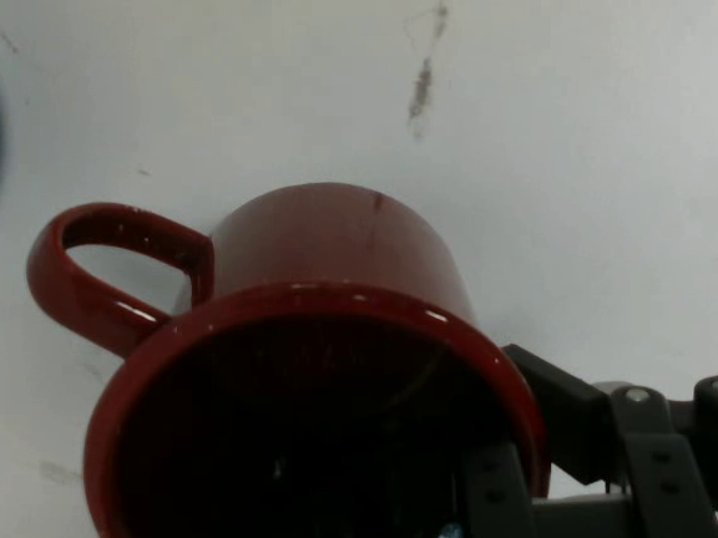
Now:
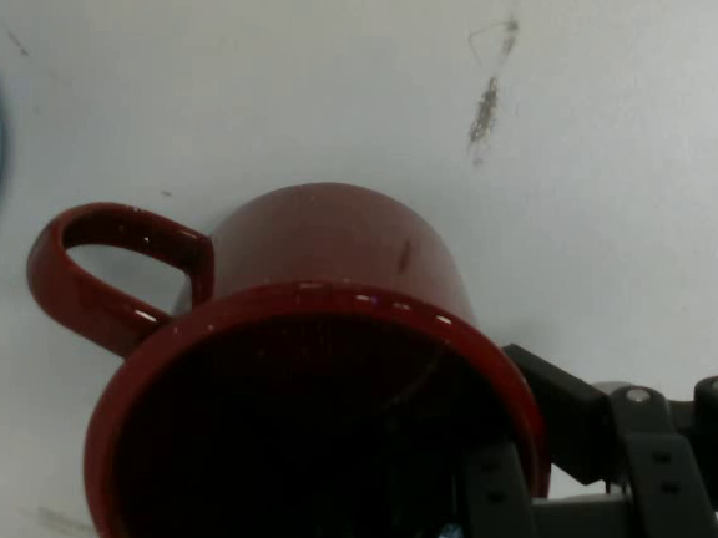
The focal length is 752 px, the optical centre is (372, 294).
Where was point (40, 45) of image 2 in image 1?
[28, 45]
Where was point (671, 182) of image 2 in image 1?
[590, 148]
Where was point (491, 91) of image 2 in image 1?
[426, 71]
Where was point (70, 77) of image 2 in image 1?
[55, 72]
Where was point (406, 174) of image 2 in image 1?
[354, 149]
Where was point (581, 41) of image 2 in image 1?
[504, 24]
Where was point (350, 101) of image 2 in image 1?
[302, 85]
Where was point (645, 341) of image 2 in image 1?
[573, 294]
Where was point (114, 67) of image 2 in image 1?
[92, 62]
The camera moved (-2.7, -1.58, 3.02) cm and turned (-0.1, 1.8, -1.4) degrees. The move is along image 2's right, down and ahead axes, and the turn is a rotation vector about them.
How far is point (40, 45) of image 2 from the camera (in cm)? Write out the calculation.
Match in image 1: (28, 45)
Lens distortion: small
Corrected for the turn = (28, 45) rotated by (0.1, -1.8, 1.4) degrees = (5, 31)
Parallax in x = 5 - 40 = -35 px
Pixels from centre = 5 - 372 = -367 px
Depth = (focal length * move right - pixels from centre * move ahead) / parallax = (752 * (-2.7) - (-367) * 3.02) / (-35) = (-2030.4 - (-1108.34)) / (-35) = -922.06 / (-35) = 26.3 cm
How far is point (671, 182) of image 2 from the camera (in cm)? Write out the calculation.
Match in image 1: (590, 148)
Lens distortion: small
Corrected for the turn = (590, 148) rotated by (0.1, -1.8, 1.4) degrees = (568, 153)
Parallax in x = 568 - 671 = -103 px
Pixels from centre = 568 - 372 = 196 px
Depth = (focal length * move right - pixels from centre * move ahead) / parallax = (752 * (-2.7) - 196 * 3.02) / (-103) = (-2030.4 - 591.92) / (-103) = -2622.32 / (-103) = 25.5 cm
